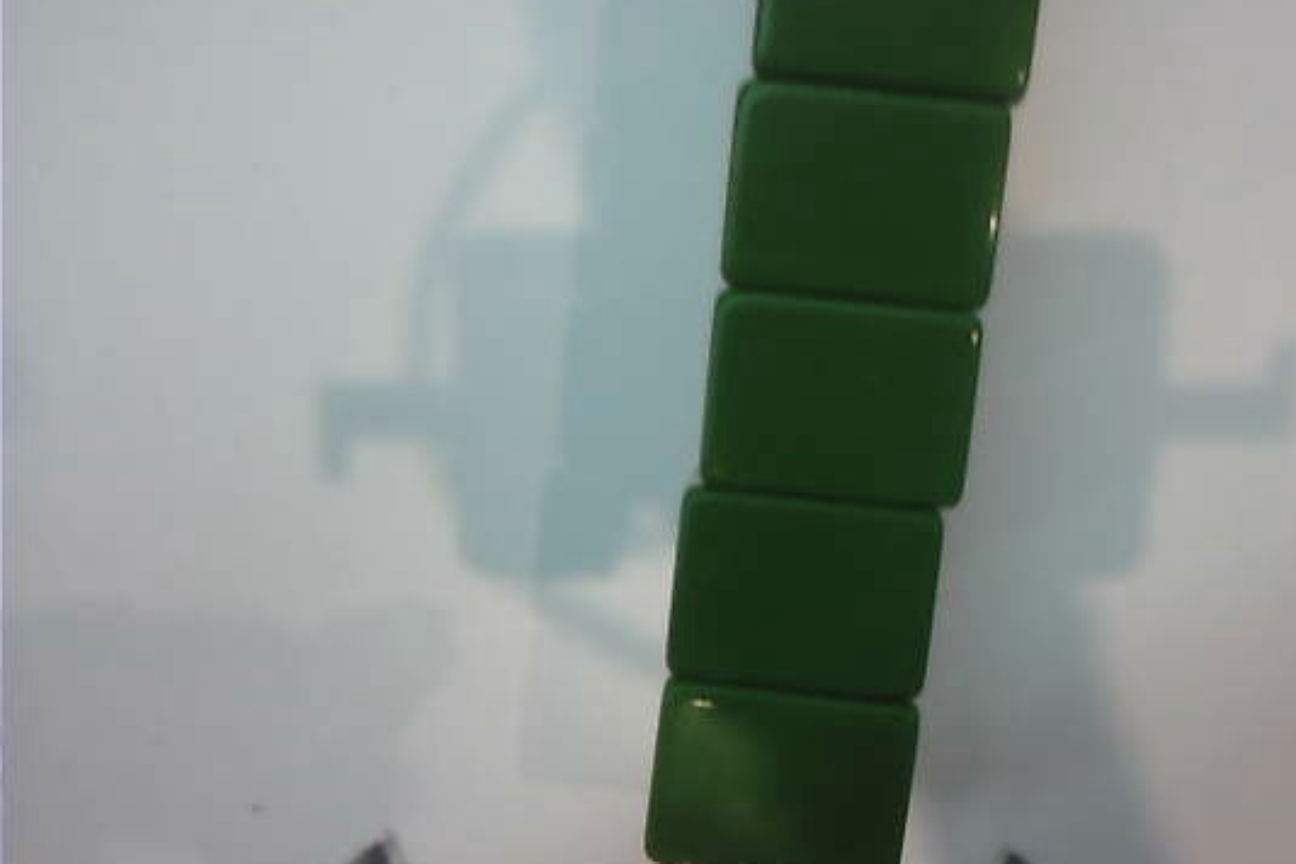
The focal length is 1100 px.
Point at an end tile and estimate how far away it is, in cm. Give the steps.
Position in the image: (782, 782)
Edge pixels: (654, 770), (907, 799)
Span in pixels = √((907 − 654)² + (799 − 770)²) = 255 px
True span ≈ 4.3 cm
Depth = focal length × true span / span in pixels = 1100 × 4.3 / 255 = 18.5 cm
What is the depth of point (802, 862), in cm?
18.8
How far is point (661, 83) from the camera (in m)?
0.215
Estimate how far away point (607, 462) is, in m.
0.224
